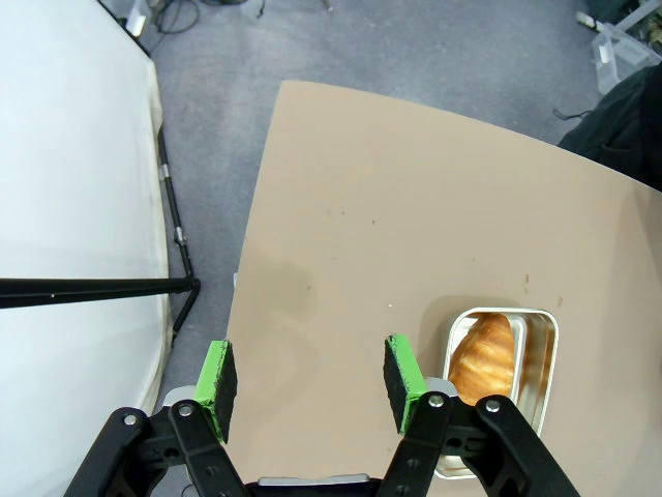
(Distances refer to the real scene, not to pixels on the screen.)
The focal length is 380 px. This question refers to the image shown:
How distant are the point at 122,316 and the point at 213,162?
785 millimetres

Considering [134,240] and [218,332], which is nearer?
[134,240]

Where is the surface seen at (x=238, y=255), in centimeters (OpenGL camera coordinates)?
(-35.6, 0.6, -155.5)

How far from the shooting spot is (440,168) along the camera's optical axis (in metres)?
0.403

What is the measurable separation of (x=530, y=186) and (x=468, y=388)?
24.8 cm

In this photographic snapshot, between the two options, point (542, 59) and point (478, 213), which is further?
point (542, 59)

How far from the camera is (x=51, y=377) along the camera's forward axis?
0.777 m

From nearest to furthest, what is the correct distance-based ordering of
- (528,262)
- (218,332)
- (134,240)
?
(528,262)
(134,240)
(218,332)

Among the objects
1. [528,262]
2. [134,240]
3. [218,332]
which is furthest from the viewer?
[218,332]

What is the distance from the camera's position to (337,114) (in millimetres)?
408

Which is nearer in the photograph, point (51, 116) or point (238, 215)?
point (51, 116)

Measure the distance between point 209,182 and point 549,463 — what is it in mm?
1653

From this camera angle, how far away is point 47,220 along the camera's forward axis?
80.2 centimetres

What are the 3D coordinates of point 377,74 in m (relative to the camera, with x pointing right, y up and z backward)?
(0.252, 0.852, -1.602)

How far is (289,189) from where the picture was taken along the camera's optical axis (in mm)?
404

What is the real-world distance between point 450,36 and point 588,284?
1708mm

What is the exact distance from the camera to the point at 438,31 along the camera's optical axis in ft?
5.297

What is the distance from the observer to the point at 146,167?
4.930ft

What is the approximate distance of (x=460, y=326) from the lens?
15.31 inches

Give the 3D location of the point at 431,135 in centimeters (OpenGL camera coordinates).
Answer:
(12.6, 14.0, -40.6)

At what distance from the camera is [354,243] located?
1.303 ft

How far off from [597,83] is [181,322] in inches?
99.61

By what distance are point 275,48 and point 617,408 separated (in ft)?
6.111
